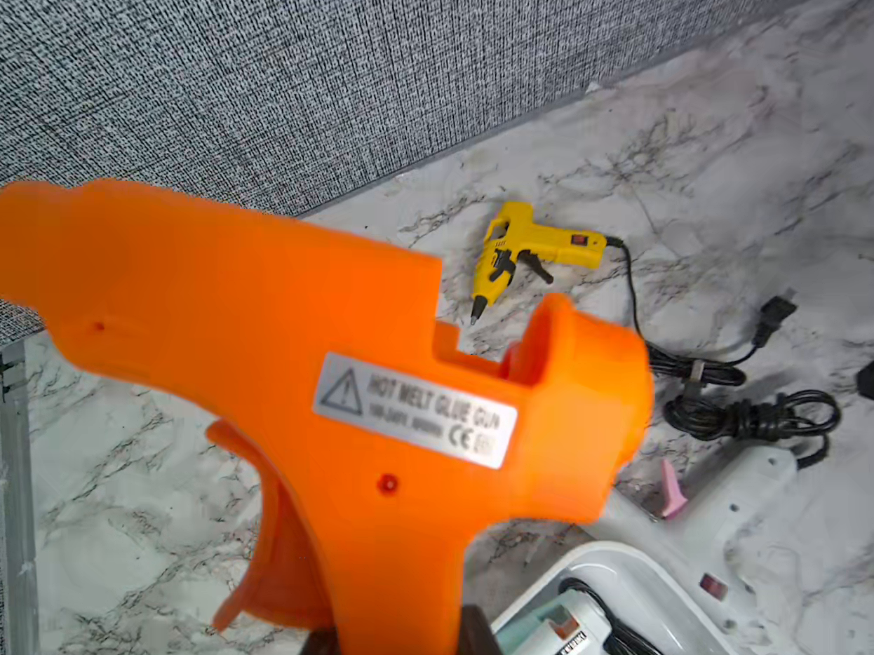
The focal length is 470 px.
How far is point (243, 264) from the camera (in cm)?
6.4
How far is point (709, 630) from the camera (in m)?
0.319
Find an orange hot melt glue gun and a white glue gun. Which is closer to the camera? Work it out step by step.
Orange hot melt glue gun: at (405, 444), depth ≈ 6.5 cm
White glue gun: at (685, 540), depth ≈ 35.9 cm
Compare the depths: 6.5 < 35.9
Answer: orange hot melt glue gun
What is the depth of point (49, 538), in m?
0.487
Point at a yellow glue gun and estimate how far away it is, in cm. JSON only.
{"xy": [522, 242], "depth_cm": 45.7}
